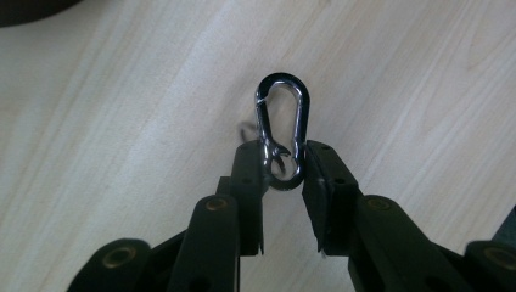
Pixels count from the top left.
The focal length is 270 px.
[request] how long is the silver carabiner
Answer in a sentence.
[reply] In real life, the silver carabiner is about 0.046 metres long.
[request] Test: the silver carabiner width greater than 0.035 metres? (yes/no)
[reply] no
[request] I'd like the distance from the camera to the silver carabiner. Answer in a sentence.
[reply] The estimated depth of the silver carabiner from the camera is 0.100 metres.
